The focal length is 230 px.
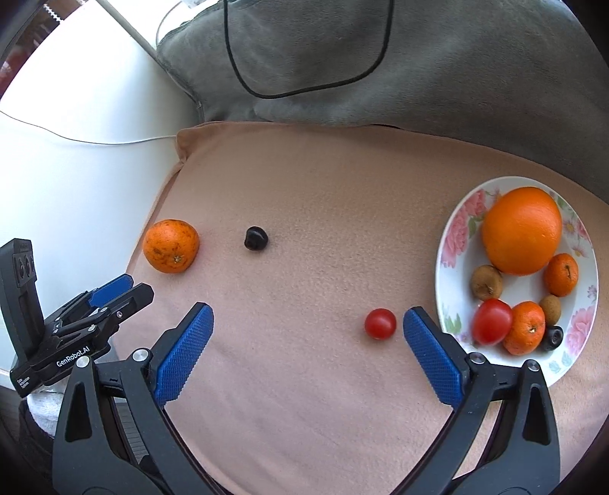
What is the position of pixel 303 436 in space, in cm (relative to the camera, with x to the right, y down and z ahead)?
(-0.1, 17.4, 15.6)

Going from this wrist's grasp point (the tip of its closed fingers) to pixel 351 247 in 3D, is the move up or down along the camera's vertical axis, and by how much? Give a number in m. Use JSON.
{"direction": "up", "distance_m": 0.031}

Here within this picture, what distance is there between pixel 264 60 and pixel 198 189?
20.8cm

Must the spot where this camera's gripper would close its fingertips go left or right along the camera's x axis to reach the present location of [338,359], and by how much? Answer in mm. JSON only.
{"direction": "right", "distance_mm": 27}

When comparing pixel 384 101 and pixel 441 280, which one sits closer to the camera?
pixel 441 280

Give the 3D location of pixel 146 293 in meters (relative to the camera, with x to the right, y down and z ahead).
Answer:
(-0.133, 0.044, 0.161)

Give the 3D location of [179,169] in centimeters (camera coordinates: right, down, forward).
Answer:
(-22.3, -12.7, 36.3)

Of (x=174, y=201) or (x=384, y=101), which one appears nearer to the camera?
(x=384, y=101)

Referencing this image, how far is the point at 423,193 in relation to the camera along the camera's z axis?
197 mm

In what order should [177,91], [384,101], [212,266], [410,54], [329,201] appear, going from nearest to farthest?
1. [410,54]
2. [384,101]
3. [329,201]
4. [212,266]
5. [177,91]

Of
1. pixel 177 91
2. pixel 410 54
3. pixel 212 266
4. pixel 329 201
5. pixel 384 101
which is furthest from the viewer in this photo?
pixel 177 91

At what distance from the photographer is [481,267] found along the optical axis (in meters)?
0.14

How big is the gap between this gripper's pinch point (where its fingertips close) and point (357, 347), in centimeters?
8.1

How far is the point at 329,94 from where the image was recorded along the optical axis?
0.717ft

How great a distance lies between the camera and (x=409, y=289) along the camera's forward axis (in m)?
0.18

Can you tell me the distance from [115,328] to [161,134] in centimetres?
32.7

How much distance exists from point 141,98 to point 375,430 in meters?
0.51

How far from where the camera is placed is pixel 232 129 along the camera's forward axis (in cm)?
32.4

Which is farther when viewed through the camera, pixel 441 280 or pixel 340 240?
pixel 340 240

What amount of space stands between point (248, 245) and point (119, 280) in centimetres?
15.3

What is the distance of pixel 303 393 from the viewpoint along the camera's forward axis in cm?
17.4

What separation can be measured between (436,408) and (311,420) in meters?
0.11

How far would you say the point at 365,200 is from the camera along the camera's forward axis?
21.8cm

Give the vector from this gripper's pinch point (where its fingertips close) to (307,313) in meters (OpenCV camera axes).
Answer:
(0.002, 0.028, 0.072)

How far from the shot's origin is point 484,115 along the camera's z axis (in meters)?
0.13

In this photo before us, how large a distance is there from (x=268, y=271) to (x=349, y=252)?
0.08m

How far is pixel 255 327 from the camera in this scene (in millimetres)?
214
